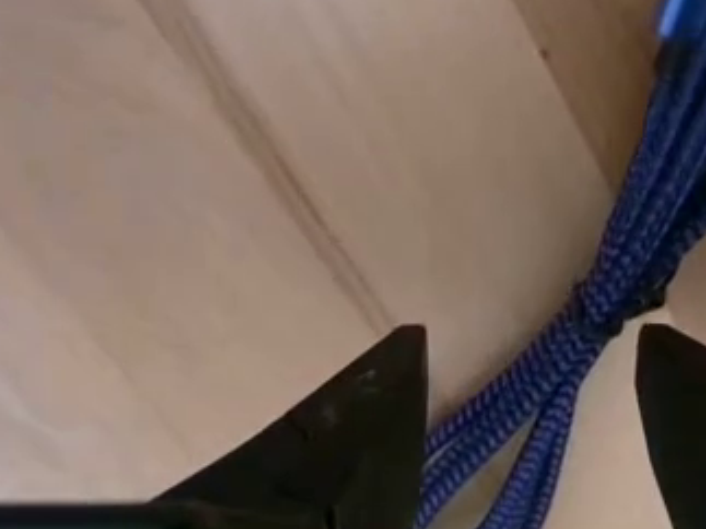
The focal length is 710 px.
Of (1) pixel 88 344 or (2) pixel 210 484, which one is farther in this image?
(1) pixel 88 344

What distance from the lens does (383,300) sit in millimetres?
135

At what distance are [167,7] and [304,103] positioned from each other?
0.086 ft

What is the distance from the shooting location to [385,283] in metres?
0.133

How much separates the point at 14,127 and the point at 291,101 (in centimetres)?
5.1

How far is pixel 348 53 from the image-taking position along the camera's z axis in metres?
0.115

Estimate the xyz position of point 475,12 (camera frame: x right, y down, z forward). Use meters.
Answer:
(0.019, -0.039, 0.107)

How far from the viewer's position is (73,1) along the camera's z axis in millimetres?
122

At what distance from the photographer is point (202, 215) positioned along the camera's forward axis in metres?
0.135

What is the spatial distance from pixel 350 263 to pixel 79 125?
0.173ft

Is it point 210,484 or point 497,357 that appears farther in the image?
point 497,357

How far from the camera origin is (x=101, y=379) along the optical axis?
15.9cm

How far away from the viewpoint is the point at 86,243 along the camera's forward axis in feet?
0.473

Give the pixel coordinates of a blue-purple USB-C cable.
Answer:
(648,256)

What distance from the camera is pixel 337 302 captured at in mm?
138

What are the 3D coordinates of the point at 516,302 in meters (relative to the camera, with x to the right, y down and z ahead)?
(0.030, 0.007, 0.129)

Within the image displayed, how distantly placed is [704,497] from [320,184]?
8.0cm

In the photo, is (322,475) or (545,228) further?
(545,228)
